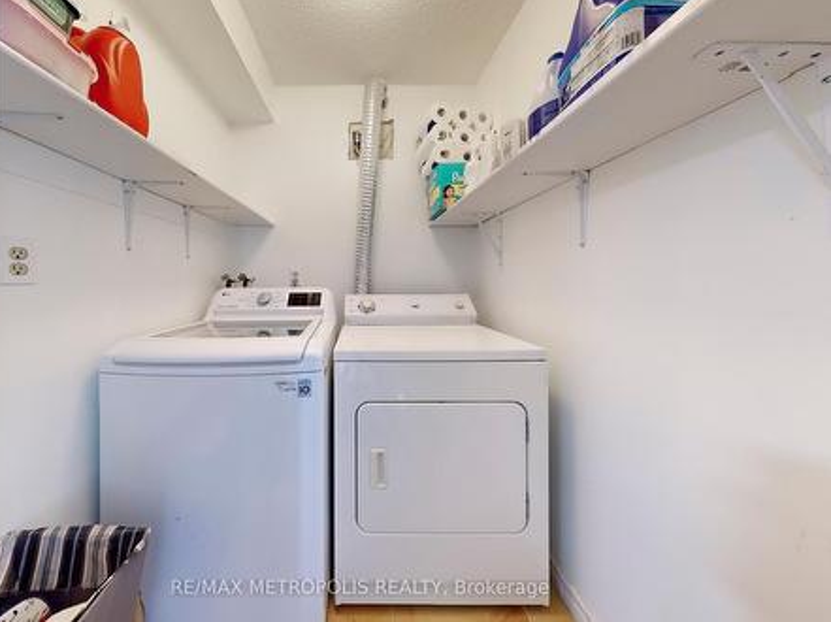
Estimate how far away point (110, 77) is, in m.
1.10
